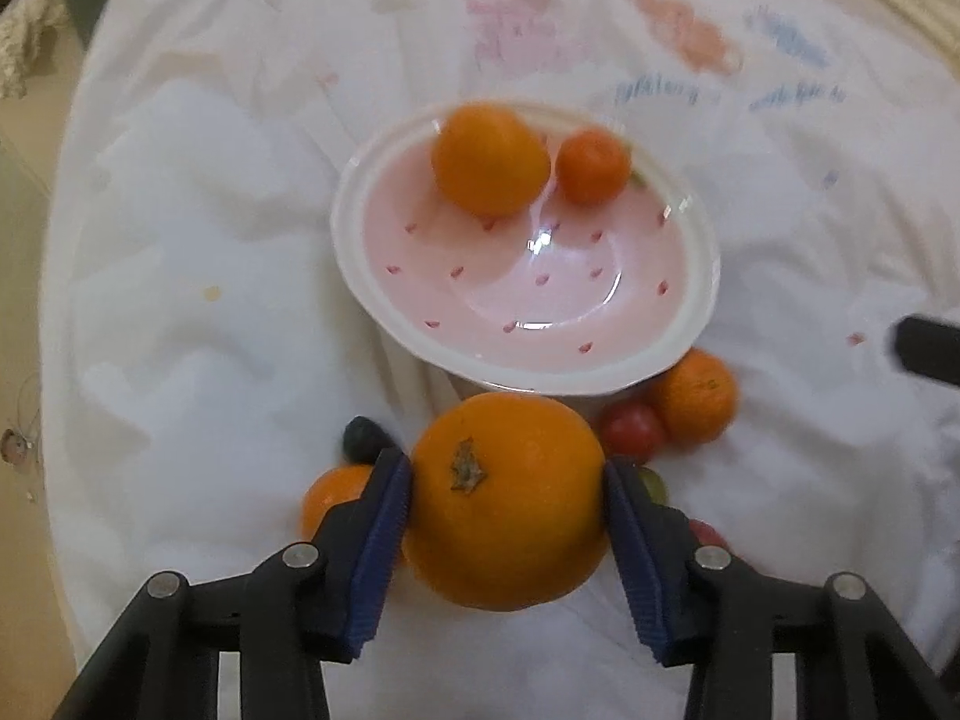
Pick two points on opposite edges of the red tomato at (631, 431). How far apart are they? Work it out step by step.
True size ≈ 2.8 cm
Edge pixels: (616, 402), (646, 461)
Size in pixels = sqrt((646 - 616)^2 + (461 - 402)^2) = 66 px
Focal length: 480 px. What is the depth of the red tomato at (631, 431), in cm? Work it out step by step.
Distance from the camera = focal length * true size / size in pixels = 480 * 2.8 / 66 = 20.4 cm
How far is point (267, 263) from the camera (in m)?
0.22
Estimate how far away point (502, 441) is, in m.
0.11
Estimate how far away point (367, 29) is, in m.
0.30
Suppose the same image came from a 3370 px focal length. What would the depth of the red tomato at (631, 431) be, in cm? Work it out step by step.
Distance from the camera = focal length * true size / size in pixels = 3370 * 2.8 / 66 = 143.0 cm
